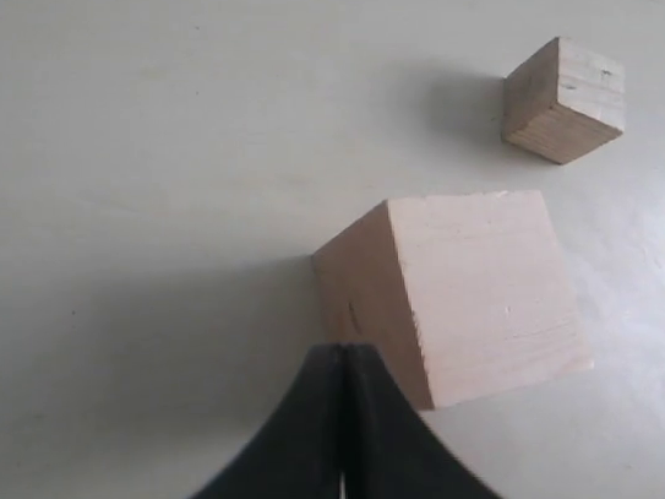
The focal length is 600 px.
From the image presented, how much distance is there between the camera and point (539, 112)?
34.2 cm

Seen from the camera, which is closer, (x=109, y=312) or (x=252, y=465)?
(x=252, y=465)

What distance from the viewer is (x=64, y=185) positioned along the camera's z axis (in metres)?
0.262

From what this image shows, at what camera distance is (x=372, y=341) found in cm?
25.0

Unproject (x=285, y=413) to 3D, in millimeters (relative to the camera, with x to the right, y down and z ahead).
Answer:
(-7, 24, 89)

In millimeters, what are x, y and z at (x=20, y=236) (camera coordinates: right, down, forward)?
(-127, -6, 250)

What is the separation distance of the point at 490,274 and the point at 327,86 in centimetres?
15.1

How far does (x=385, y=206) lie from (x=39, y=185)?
147 mm

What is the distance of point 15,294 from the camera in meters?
0.243

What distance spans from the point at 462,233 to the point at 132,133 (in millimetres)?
157

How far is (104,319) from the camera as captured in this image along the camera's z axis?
0.254 metres

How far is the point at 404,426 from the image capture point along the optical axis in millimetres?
86

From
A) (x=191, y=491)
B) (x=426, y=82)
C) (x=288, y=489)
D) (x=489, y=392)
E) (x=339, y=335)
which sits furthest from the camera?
(x=426, y=82)

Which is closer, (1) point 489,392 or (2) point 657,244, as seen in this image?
(1) point 489,392

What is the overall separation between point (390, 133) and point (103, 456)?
21.4 cm

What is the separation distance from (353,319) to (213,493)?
0.645 feet

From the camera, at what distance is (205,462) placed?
25.4 cm

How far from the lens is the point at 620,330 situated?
1.201ft

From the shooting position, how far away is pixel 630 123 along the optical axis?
1.398 ft

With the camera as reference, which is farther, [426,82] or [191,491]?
[426,82]

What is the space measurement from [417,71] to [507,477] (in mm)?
231

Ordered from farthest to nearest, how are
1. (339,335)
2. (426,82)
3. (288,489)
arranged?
(426,82)
(339,335)
(288,489)

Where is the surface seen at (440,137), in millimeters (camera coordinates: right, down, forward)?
(64, -66, 353)
